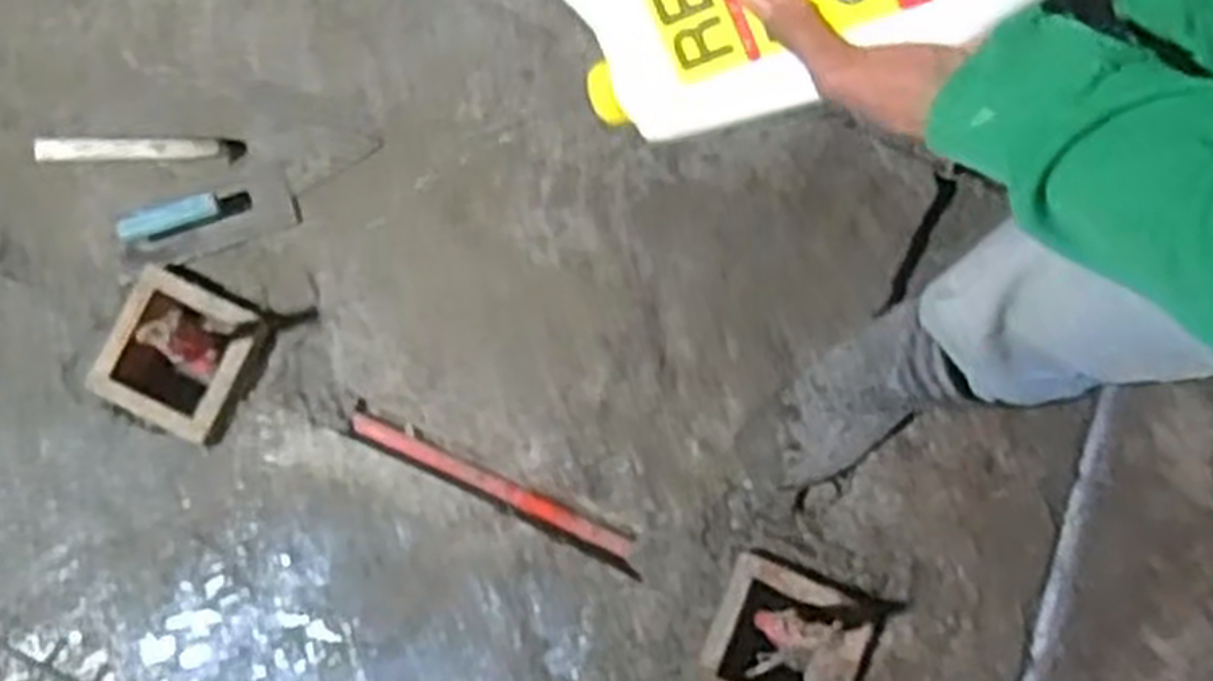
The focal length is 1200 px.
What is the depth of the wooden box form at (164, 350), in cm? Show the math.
Edges: (214, 291), (145, 425)
True size ≈ 17.1 cm
Size in the image = √((214 − 145)² + (425 − 291)²) = 151 px
Distance from the camera = focal length × true size / size in the image = 1200 × 17.1 / 151 = 135.9 cm
